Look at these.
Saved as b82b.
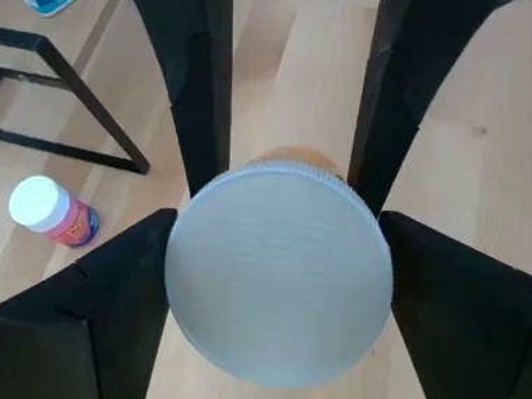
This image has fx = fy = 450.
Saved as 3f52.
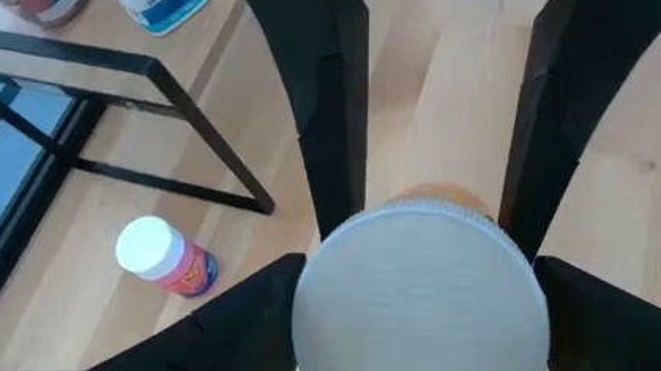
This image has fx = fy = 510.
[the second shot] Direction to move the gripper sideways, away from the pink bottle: right.
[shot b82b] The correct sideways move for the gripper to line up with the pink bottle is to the left.
